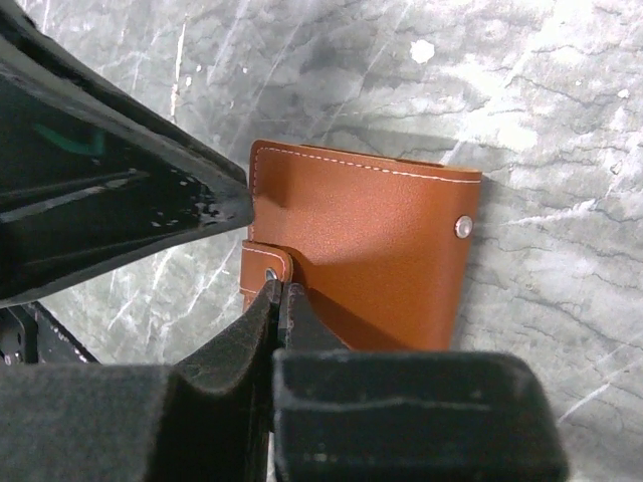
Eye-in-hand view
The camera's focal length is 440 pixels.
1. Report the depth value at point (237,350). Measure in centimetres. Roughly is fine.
9
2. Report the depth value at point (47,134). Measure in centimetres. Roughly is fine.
11
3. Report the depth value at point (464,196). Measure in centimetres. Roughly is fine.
12
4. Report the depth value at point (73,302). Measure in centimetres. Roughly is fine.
30
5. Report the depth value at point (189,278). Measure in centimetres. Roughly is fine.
22
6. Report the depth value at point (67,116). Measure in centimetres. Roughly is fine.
11
